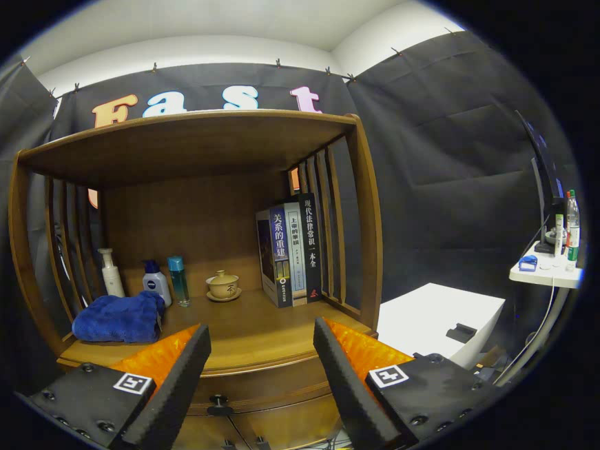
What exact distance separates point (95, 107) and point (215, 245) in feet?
3.828

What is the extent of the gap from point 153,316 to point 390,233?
51.53 inches

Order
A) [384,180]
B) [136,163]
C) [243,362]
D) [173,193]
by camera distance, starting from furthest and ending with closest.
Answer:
[384,180] > [173,193] > [136,163] > [243,362]

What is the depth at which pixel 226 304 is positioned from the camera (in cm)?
51.0

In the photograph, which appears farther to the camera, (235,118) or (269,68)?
(269,68)

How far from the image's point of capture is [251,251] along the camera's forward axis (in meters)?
0.622

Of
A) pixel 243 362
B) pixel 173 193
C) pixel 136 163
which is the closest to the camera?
pixel 243 362

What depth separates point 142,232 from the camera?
50.4 cm

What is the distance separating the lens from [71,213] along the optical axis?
0.287 meters

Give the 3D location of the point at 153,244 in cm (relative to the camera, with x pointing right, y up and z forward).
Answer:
(-39.9, -6.4, 51.6)

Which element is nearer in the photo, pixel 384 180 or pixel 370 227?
pixel 370 227

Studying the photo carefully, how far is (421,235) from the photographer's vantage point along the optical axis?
118.1cm

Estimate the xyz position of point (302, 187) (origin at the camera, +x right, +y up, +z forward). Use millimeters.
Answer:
(7, 107, 555)

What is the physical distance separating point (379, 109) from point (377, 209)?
142.8cm

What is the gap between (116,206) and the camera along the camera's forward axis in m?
0.470

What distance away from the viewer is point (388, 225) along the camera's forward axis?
51.84 inches

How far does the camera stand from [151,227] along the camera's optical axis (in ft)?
1.688

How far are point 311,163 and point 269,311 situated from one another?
1.342ft

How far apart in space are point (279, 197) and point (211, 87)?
1011mm

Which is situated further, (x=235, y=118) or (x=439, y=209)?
(x=439, y=209)

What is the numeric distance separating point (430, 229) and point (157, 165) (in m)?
1.323

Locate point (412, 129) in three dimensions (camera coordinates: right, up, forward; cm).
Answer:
(75.0, 68.2, 115.0)

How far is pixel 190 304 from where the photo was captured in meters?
0.500
